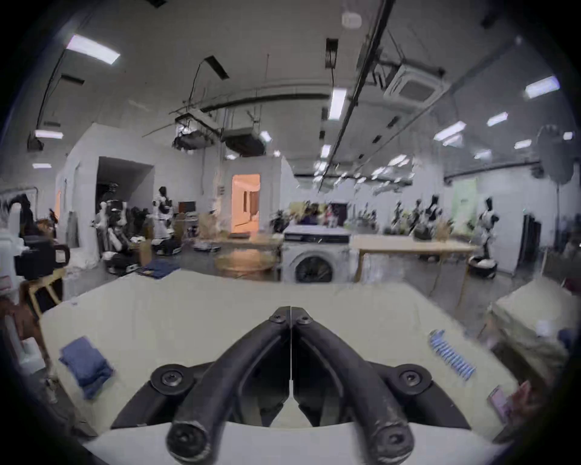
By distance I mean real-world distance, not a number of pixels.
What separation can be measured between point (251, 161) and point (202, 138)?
2099mm

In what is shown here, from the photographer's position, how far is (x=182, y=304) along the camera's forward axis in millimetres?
697

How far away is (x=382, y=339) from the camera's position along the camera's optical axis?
0.513 metres

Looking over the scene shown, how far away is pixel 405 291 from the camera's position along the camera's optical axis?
87.3 cm

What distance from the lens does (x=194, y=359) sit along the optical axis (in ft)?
1.288

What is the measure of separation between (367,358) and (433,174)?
6991 mm

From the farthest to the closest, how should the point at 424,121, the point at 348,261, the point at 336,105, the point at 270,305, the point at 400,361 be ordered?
1. the point at 424,121
2. the point at 336,105
3. the point at 348,261
4. the point at 270,305
5. the point at 400,361

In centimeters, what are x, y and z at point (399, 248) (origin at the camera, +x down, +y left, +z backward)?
(14.0, -100.3, -138.0)

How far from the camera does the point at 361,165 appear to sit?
24.677ft

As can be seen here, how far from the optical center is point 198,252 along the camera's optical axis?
366.1 centimetres

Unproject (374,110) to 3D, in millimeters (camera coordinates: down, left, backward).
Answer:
(-4767, -3254, -5086)

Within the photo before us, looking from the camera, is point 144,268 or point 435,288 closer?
point 144,268

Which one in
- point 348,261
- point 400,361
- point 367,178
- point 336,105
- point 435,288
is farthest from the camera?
point 367,178

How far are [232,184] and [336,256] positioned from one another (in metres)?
5.971

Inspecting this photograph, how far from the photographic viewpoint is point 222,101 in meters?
3.564

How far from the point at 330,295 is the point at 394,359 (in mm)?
523

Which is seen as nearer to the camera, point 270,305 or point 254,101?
point 270,305

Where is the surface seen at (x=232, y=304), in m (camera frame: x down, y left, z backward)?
(0.352, 0.284, -0.772)

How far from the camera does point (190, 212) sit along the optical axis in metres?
5.086

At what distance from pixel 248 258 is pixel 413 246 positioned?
6.047 feet

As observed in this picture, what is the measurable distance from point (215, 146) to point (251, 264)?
565.6cm

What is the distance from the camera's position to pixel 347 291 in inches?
37.23

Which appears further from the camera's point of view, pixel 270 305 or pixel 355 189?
pixel 355 189
